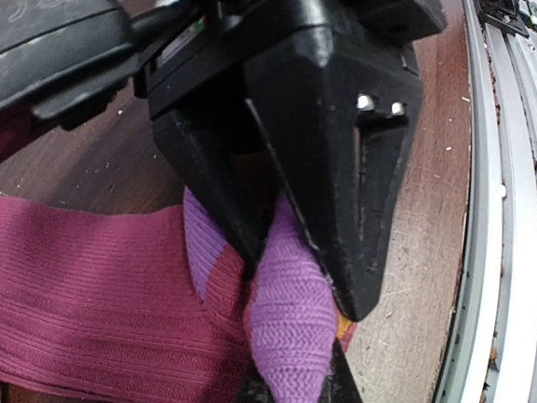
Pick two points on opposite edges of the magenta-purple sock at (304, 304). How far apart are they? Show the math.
Actual size ≈ 2.2 cm
Edge pixels: (252, 294), (334, 311)
Apparent size = √((334 - 252)² + (311 - 294)²) = 84 px
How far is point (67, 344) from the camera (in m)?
0.087
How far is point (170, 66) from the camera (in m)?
0.080
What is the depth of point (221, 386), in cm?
8.9
